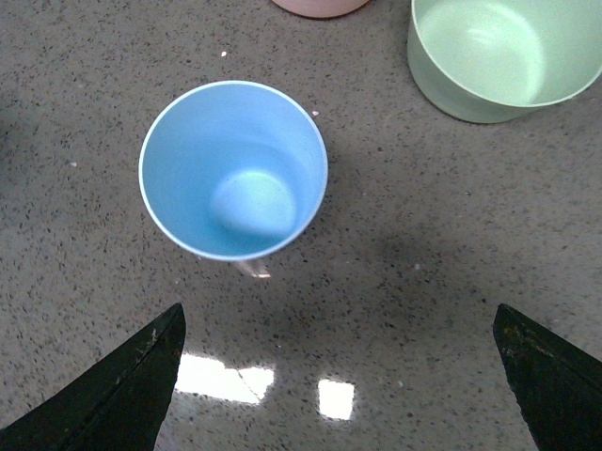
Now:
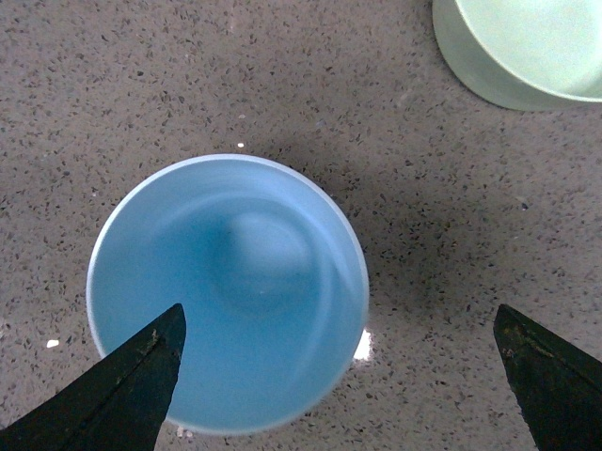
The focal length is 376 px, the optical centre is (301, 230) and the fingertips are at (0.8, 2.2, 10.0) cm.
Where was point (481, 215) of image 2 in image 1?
[433, 195]
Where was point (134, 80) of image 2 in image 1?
[183, 65]
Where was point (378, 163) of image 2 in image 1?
[357, 146]
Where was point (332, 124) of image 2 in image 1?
[325, 114]
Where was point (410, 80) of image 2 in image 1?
[387, 91]
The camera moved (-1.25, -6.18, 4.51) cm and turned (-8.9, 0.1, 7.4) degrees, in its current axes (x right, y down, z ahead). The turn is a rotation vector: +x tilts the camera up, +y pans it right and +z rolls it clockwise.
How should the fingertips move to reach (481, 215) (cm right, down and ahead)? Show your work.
In image 1: (433, 195)
Lens distortion: small
Without the rotation = (433, 195) rotated by (8.9, -0.1, -7.4) degrees = (427, 117)
Parallax in y = 117 - 215 = -98 px
Pixels from centre = 117 - 230 = -113 px
Depth = (focal length * move down - pixels from centre * move ahead) / parallax = (376 * (-6.18) - (-113) * 4.51) / (-98) = (-2323.68 - (-509.63)) / (-98) = -1814.05 / (-98) = 18.5 cm
Right of the camera = (x - centre x) * depth / focal length = (481 - 301) * 18.5 / 376 = 8.9 cm
Down from the camera = (y - centre y) * depth / focal length = (215 - 230) * 18.5 / 376 = -0.7 cm
Offset = (right, down, depth) - fingertips = (8.9, -0.7, 18.5) - (0.8, 2.2, 10.0) = (8.1, -2.9, 8.5) cm
Would the fingertips close on that exact spot? no
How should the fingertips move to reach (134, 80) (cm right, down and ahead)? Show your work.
In image 1: (183, 65)
Lens distortion: small
Without the rotation = (183, 65) rotated by (8.9, -0.1, -7.4) degrees = (147, 8)
Parallax in y = 8 - 80 = -72 px
Pixels from centre = 8 - 230 = -222 px
Depth = (focal length * move down - pixels from centre * move ahead) / parallax = (376 * (-6.18) - (-222) * 4.51) / (-72) = (-2323.68 - (-1001.22)) / (-72) = -1322.46 / (-72) = 18.4 cm
Right of the camera = (x - centre x) * depth / focal length = (134 - 301) * 18.4 / 376 = -8.2 cm
Down from the camera = (y - centre y) * depth / focal length = (80 - 230) * 18.4 / 376 = -7.3 cm
Offset = (right, down, depth) - fingertips = (-8.2, -7.3, 18.4) - (0.8, 2.2, 10.0) = (-9.0, -9.5, 8.4) cm
Would the fingertips close on that exact spot? no
